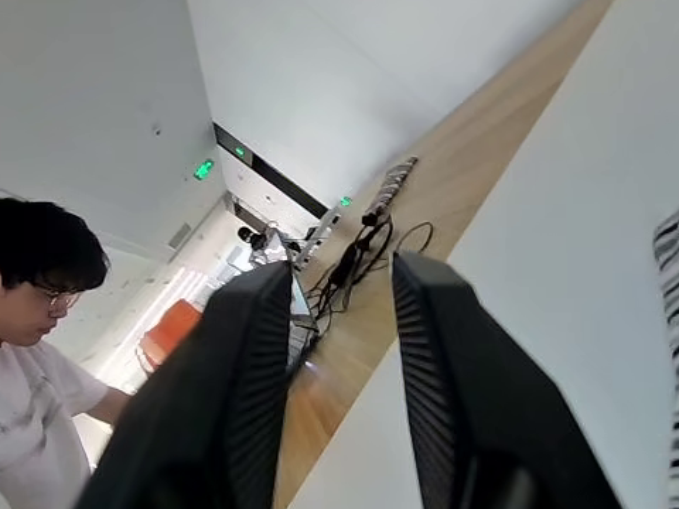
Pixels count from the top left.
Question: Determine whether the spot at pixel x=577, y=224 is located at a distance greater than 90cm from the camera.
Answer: no

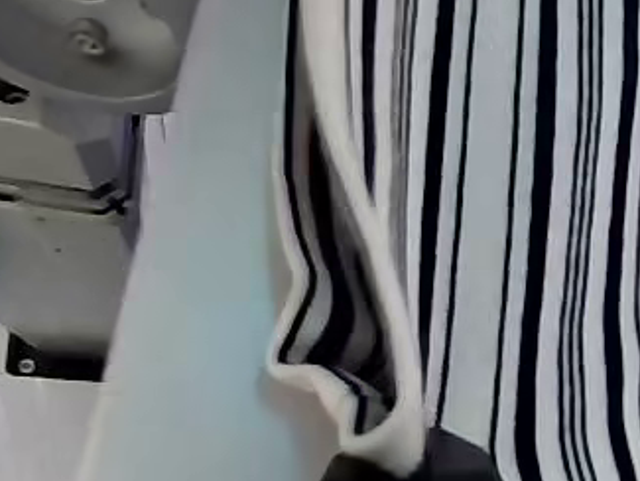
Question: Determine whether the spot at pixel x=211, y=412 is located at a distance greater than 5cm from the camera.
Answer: yes

